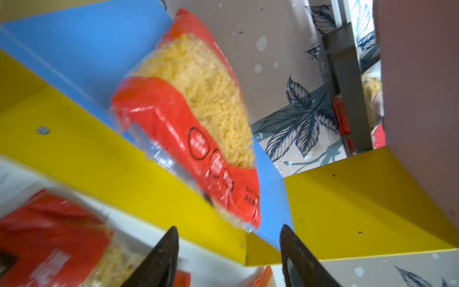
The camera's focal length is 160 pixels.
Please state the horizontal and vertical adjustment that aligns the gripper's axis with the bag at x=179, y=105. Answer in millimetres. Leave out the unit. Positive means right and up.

[-31, 61]

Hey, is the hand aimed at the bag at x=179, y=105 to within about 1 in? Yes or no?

no

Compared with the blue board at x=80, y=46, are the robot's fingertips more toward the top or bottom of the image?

bottom

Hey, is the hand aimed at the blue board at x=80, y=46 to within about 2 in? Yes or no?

no

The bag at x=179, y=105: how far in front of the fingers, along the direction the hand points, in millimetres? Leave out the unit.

38

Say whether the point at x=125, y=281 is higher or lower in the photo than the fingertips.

lower

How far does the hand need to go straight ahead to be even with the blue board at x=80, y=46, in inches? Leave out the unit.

2.5

